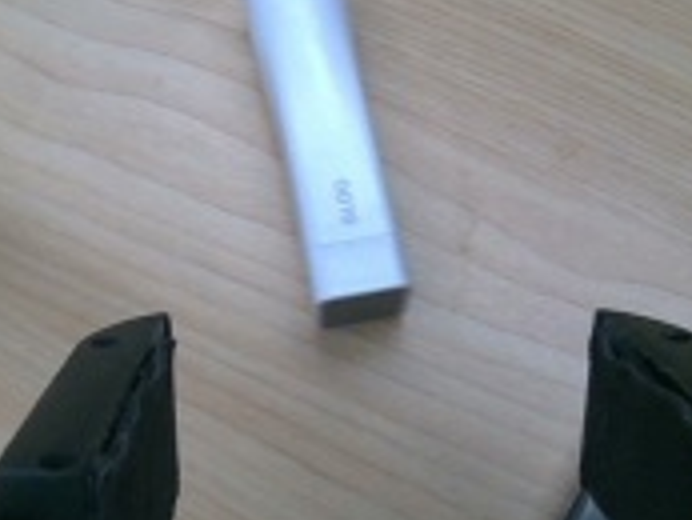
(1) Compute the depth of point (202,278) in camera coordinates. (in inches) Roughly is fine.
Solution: 8
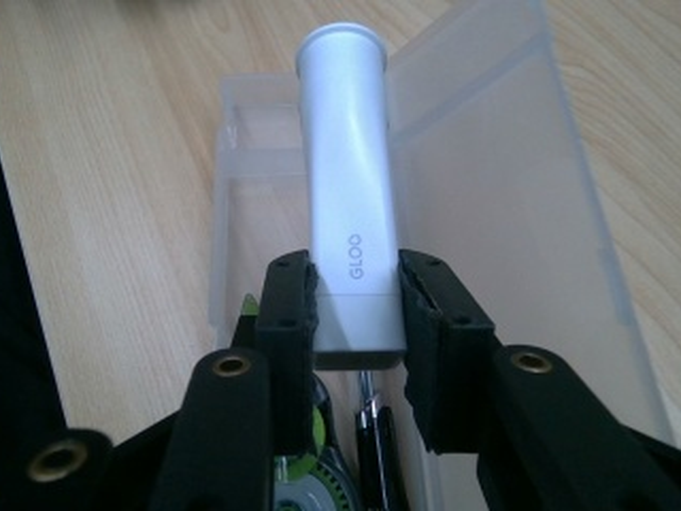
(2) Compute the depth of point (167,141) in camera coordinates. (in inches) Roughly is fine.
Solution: 8
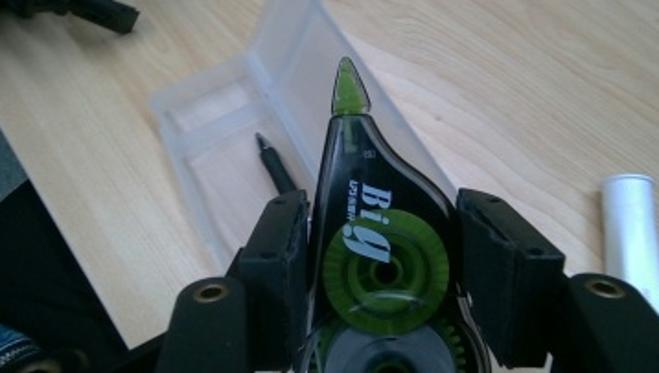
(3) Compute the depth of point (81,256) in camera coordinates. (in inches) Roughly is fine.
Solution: 10
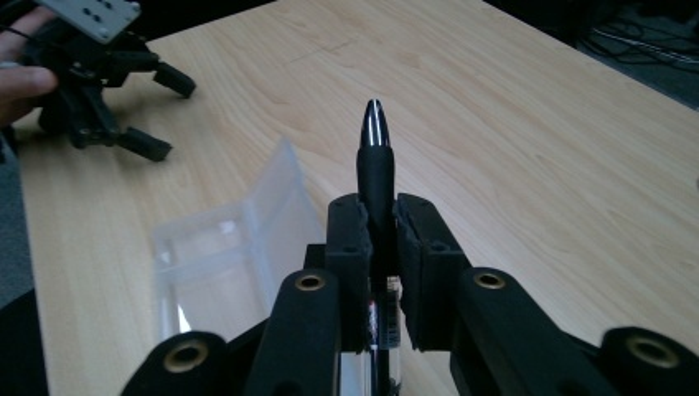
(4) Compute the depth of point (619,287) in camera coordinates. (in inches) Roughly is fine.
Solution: 10
